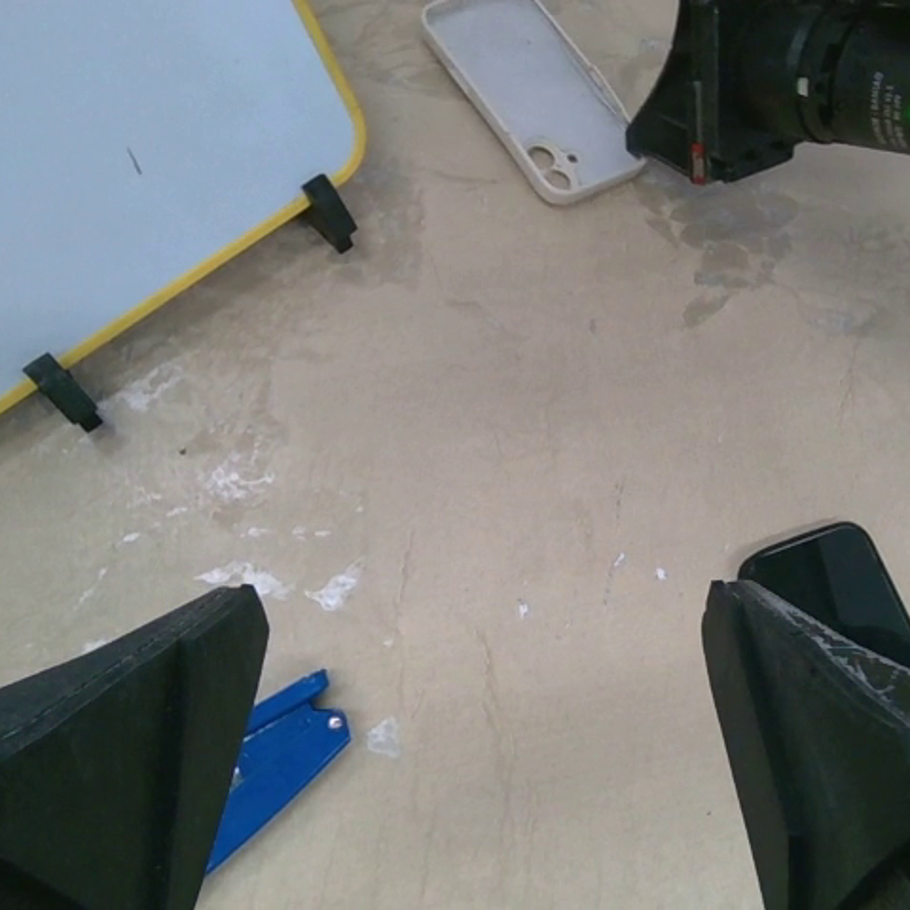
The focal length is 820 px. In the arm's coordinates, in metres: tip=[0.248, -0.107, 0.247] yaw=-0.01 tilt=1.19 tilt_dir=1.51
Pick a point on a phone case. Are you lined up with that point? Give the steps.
Phone case: at (543, 95)
Going straight down, the gripper lands at: (436, 699)
Offset right in the image ≈ 0.048 m
Offset up in the image ≈ 0.341 m
Image right, in the arm's axes = (cos(yaw), sin(yaw)) = (cos(-0.01), sin(-0.01)) = (1.000, -0.010)
Image up, in the arm's axes = (-sin(yaw), cos(yaw)) = (0.010, 1.000)
Move = offset right · image right + offset up · image up = 0.048 · (1.000, -0.010) + 0.341 · (0.010, 1.000) = (0.051, 0.341) m
Goal = tip + move = (0.248, -0.107) + (0.051, 0.341) = (0.299, 0.234) m
Distance to move = √(0.051² + 0.341²) = 0.345 m
Lined up (within 0.02 m)? 0.345 ≥ 0.02, so no
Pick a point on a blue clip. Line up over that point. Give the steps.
Blue clip: at (296, 738)
Going straight down, the gripper lands at: (436, 699)
Offset right in the image ≈ -0.056 m
Offset up in the image ≈ -0.018 m
Image right, in the arm's axes = (cos(yaw), sin(yaw)) = (cos(-0.01), sin(-0.01)) = (1.000, -0.010)
Image up, in the arm's axes = (-sin(yaw), cos(yaw)) = (0.010, 1.000)
Move = offset right · image right + offset up · image up = -0.056 · (1.000, -0.010) + (-0.018) · (0.010, 1.000) = (-0.056, -0.017) m
Goal = tip + move = (0.248, -0.107) + (-0.056, -0.017) = (0.192, -0.124) m
Distance to move = √((-0.056)² + (-0.017)²) = 0.059 m
Lined up before the move (within 0.02 m)? 0.059 ≥ 0.02, so no
